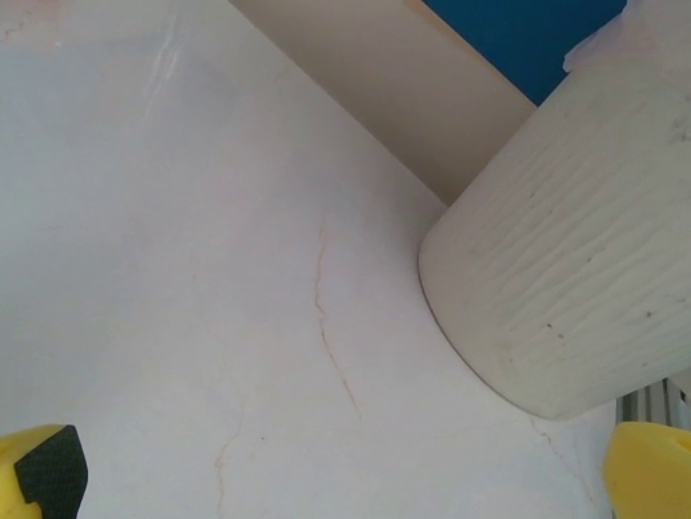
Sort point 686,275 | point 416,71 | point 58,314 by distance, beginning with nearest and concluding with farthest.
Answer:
point 58,314 < point 686,275 < point 416,71

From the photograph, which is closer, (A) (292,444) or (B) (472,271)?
(A) (292,444)

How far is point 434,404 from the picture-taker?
38.1cm

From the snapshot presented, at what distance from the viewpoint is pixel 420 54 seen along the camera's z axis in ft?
2.008

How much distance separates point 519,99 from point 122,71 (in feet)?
1.354

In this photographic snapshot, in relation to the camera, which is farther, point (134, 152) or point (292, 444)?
point (134, 152)

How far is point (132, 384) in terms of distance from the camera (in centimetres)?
26.5

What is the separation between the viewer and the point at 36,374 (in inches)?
9.53

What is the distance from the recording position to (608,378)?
39.5 centimetres

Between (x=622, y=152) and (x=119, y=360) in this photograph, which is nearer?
(x=119, y=360)

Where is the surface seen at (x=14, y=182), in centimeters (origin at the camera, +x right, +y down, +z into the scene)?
(-19.3, -4.5, 29.8)

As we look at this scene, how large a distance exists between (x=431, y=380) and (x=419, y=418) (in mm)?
39

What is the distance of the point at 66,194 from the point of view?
313 mm

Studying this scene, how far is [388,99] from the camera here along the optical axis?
25.64 inches

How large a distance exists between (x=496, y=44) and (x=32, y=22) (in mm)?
447

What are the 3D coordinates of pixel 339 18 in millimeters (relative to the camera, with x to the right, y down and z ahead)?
(-8, -295, 637)

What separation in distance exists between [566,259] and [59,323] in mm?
315

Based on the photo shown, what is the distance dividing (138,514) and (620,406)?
1.584 ft

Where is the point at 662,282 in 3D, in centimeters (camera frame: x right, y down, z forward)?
(19.9, 1.4, 33.1)

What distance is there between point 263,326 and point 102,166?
15.2 cm

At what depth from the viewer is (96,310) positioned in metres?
0.279

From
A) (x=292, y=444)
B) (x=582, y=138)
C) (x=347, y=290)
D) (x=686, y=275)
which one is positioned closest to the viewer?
(x=292, y=444)

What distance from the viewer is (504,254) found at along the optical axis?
396mm
